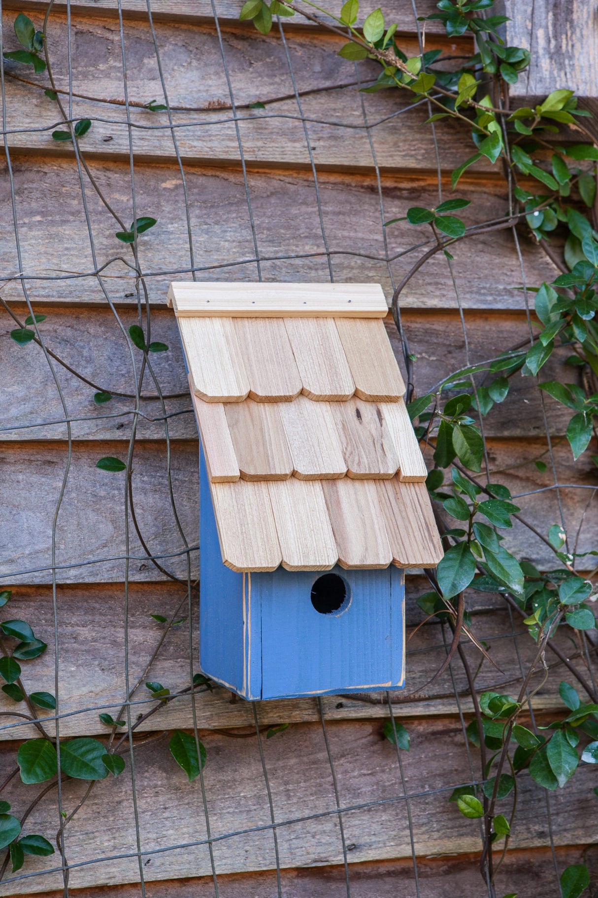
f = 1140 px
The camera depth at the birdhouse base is 860 mm.
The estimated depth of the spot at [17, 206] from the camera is 991 mm.
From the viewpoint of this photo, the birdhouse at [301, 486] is 859 mm away.
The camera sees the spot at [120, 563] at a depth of 984 mm.
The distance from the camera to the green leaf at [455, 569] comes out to 943 mm.
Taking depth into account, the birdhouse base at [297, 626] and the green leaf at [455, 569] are 159 mm apart.
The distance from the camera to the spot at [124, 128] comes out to 1011 mm.
